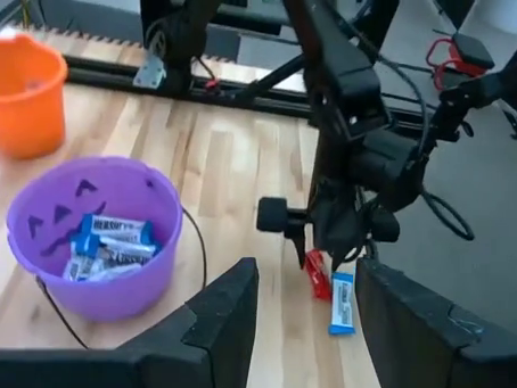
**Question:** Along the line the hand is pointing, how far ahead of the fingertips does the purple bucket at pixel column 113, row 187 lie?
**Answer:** 36cm

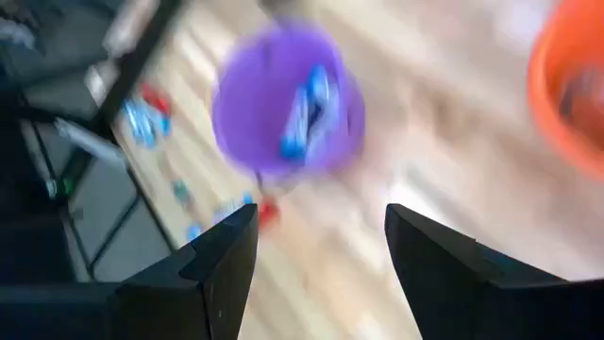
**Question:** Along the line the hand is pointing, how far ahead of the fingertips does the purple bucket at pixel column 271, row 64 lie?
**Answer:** 33cm

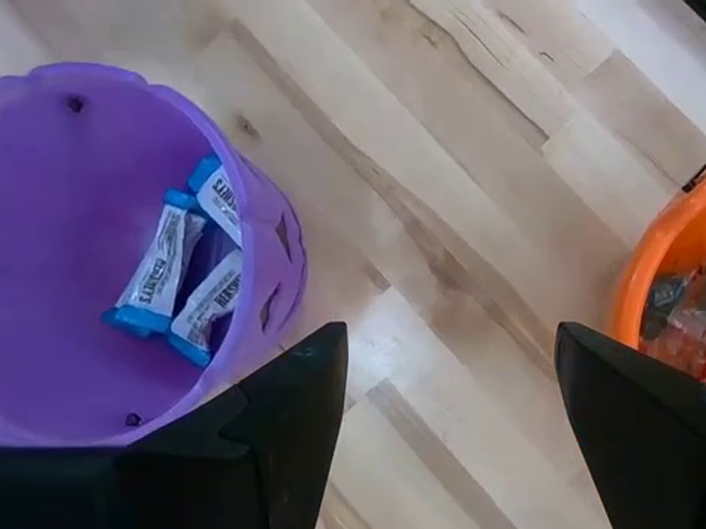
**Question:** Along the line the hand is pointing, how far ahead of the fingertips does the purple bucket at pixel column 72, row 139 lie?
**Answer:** 17cm

